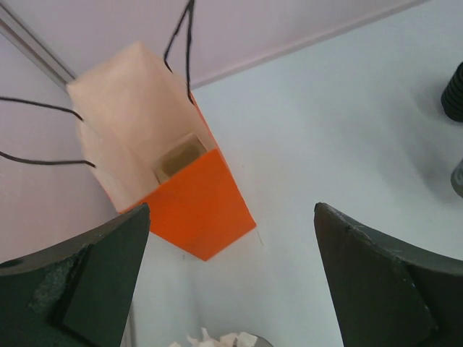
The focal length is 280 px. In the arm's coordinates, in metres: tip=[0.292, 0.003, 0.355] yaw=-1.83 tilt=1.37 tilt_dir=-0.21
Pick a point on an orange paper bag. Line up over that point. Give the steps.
Orange paper bag: pixel (148, 142)
Going straight down, the gripper lands at: (285, 283)
Gap right in the picture ≈ -0.212 m
Gap up in the picture ≈ 0.233 m
Picture right, in the arm's axes = (cos(yaw), sin(yaw)) = (cos(-1.83), sin(-1.83)) = (-0.256, -0.967)
Picture up, in the arm's axes = (-sin(yaw), cos(yaw)) = (0.967, -0.256)
Move = gap right * picture right + gap up * picture up = -0.212 * (-0.256, -0.967) + 0.233 * (0.967, -0.256) = (0.280, 0.145) m
Goal = tip + move = (0.292, 0.003) + (0.280, 0.145) = (0.572, 0.148) m
Length of the move = sqrt(0.280^2 + 0.145^2) = 0.315 m
Lined up before the move (within 0.02 m)? 0.315 >= 0.02, so no
